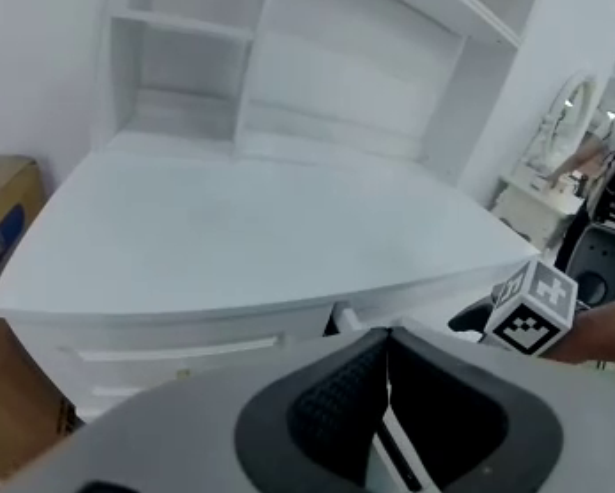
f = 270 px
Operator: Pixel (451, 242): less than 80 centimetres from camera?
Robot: Yes
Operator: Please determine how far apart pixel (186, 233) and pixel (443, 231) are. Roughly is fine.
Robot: Roughly 48 centimetres
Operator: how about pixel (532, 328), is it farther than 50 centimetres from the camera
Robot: No
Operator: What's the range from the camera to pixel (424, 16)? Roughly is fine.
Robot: Roughly 60 centimetres
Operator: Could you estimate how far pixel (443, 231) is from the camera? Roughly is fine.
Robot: Roughly 52 centimetres
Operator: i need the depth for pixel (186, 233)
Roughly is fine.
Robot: Roughly 36 centimetres
